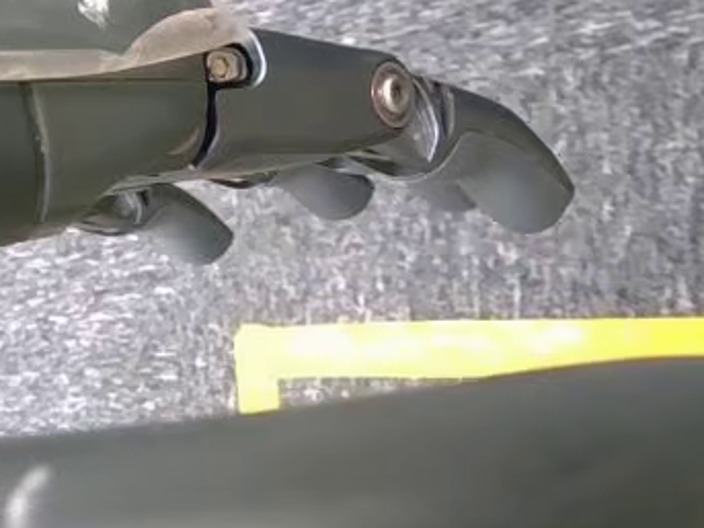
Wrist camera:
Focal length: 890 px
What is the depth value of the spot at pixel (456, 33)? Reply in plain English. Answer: Approximately 67 centimetres.
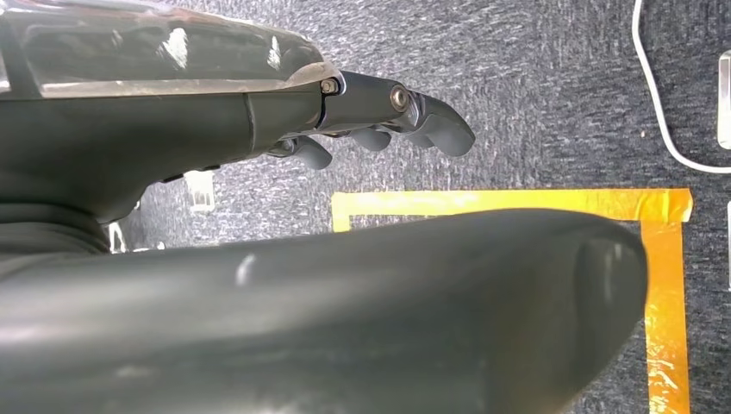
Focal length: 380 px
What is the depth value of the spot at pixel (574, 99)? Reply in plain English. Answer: Approximately 53 centimetres.
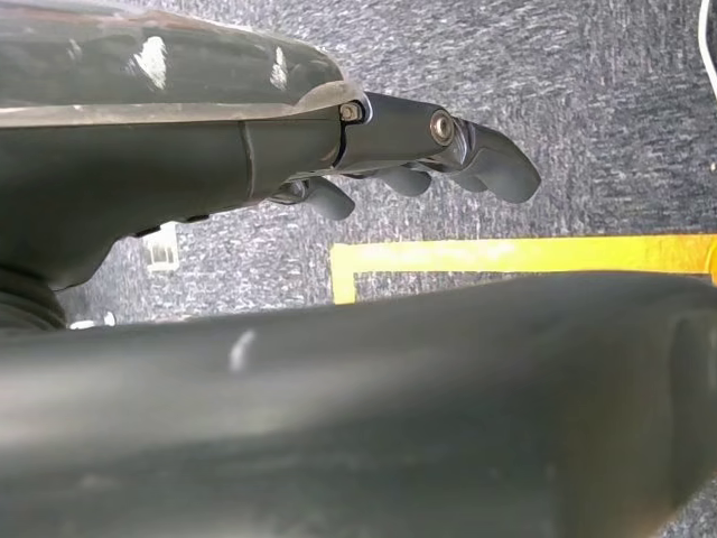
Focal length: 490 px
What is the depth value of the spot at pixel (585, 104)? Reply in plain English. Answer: Approximately 56 centimetres.
